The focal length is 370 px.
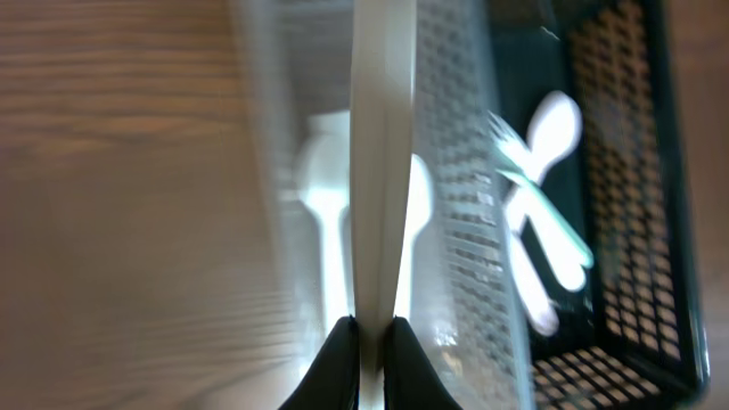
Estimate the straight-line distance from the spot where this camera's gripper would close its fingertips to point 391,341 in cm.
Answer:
2.0

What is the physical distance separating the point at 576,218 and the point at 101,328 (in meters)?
0.378

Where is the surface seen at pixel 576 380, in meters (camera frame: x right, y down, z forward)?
(0.159, 0.133, 0.279)

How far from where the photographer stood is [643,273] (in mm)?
262

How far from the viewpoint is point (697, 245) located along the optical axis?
0.333 meters

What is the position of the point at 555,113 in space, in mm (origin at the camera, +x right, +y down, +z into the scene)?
(151, -75, 296)

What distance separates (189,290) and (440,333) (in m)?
0.198

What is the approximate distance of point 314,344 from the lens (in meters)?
0.290

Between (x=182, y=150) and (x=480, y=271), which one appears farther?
(x=182, y=150)

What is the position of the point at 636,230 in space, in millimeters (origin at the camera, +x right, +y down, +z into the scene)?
(192, 18, 263)

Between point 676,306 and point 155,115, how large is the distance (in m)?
0.384

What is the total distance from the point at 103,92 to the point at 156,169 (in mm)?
65

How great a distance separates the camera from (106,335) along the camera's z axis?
0.269 meters

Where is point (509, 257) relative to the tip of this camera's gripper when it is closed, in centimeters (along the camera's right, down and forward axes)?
(8.3, -0.4, 12.0)

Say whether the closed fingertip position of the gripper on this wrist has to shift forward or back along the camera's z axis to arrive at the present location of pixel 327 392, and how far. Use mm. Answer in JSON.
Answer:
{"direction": "back", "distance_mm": 37}

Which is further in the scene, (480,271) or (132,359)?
(132,359)

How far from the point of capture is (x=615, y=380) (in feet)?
0.883

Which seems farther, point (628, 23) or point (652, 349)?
point (652, 349)

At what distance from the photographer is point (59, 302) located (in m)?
0.264

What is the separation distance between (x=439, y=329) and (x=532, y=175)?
146 mm

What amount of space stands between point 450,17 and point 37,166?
324mm

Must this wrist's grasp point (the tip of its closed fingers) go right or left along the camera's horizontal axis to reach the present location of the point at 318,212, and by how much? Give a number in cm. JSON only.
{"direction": "left", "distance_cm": 3.7}

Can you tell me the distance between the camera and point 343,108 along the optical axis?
0.285 metres

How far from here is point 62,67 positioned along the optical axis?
10.20 inches

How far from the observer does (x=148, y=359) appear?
0.274 meters
